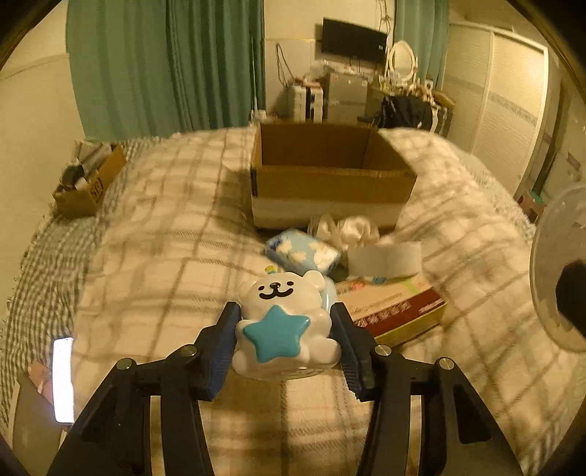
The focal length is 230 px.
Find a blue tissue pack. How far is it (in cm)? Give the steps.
Pixel: (304, 253)
Opposite edges: (266, 241), (337, 265)
Span in the image = sqrt((337 - 266)^2 + (265 - 241)^2) = 75 px
Actual span: about 8.3 cm
Depth = focal length * actual span / span in the image = 230 * 8.3 / 75 = 25.5 cm
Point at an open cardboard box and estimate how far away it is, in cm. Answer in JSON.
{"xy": [330, 179], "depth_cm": 24.4}
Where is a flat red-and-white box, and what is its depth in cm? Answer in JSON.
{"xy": [392, 308], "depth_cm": 16.9}
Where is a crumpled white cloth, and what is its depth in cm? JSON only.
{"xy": [348, 227], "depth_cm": 25.4}
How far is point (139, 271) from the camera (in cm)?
18.5
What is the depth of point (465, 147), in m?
1.774
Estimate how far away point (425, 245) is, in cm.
24.4
